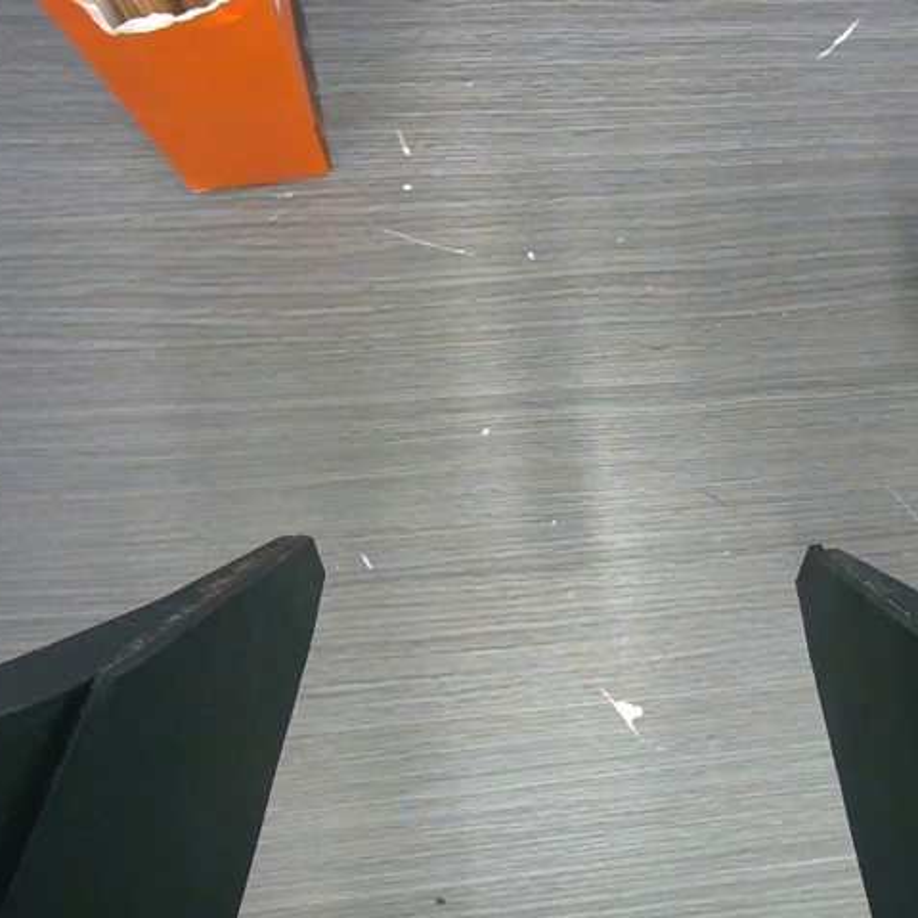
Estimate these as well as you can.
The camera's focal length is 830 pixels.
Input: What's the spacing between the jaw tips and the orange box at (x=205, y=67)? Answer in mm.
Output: ~178 mm
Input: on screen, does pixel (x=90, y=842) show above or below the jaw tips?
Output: below
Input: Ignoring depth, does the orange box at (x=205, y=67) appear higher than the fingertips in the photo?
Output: yes
